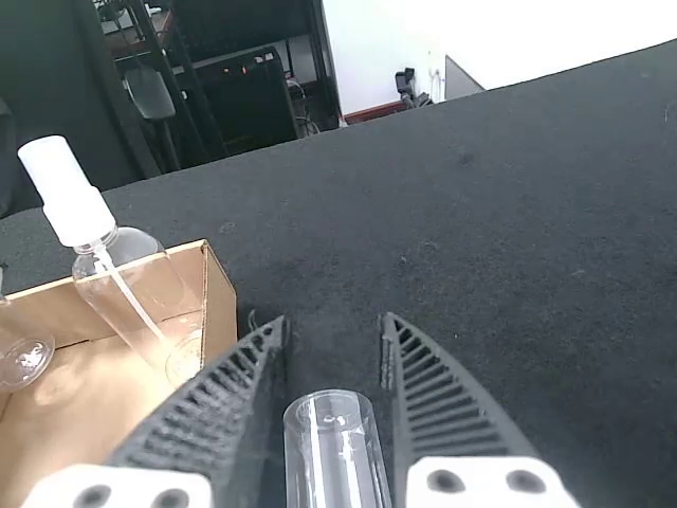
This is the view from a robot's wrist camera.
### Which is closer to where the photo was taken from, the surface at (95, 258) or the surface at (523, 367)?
The surface at (95, 258)

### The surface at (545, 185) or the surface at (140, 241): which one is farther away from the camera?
The surface at (545, 185)

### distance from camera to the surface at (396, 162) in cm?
36.2 cm

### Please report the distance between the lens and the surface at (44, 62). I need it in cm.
62.4 cm

